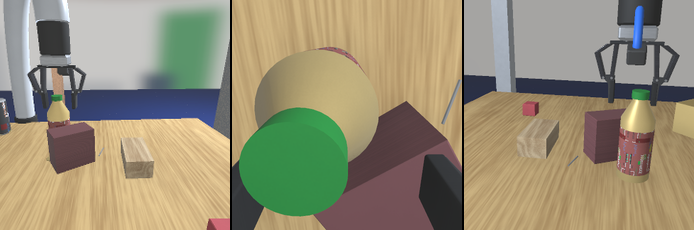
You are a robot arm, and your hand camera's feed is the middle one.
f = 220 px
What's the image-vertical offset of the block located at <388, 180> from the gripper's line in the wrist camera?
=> Down 1.2 in
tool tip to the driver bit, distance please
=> 6.7 in
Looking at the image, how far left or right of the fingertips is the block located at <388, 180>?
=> Right 1.2 in
